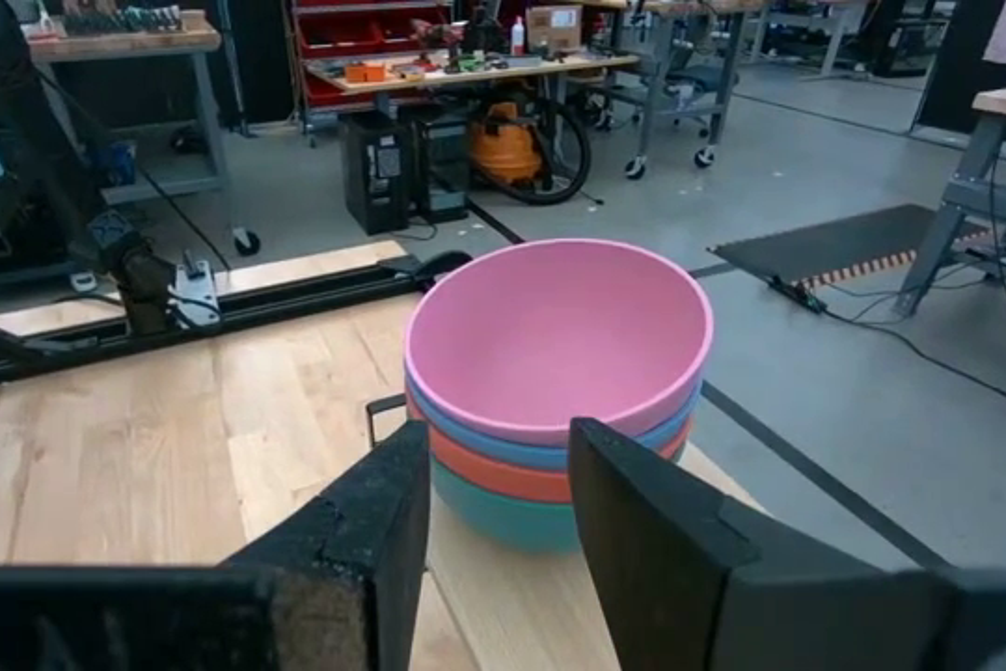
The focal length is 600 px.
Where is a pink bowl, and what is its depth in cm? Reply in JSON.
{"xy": [561, 332], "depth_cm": 35.6}
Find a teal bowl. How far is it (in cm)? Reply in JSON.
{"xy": [533, 528], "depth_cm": 28.1}
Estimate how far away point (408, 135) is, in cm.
286.0
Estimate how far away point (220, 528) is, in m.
0.530
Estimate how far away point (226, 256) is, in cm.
281.1
